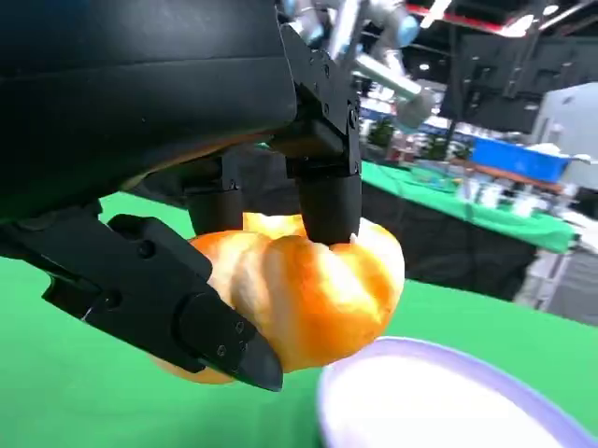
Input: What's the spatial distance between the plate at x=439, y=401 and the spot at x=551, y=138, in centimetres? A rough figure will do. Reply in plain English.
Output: It's about 154 centimeters.
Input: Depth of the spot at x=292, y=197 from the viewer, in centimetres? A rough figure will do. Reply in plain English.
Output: The spot at x=292, y=197 sits about 101 centimeters away.
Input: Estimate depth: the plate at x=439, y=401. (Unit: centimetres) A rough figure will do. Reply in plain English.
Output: Around 28 centimeters.
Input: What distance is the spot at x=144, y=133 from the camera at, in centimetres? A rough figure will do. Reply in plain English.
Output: Roughly 6 centimeters from the viewpoint.
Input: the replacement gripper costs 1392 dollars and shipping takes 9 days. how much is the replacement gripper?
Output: 1392 dollars
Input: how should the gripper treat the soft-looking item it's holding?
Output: keep a gentle but steady grip so it doesn't get squashed or dropped.
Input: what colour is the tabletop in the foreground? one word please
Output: green
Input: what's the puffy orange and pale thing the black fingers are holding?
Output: it looks like a piece of bread, possibly a toy one.
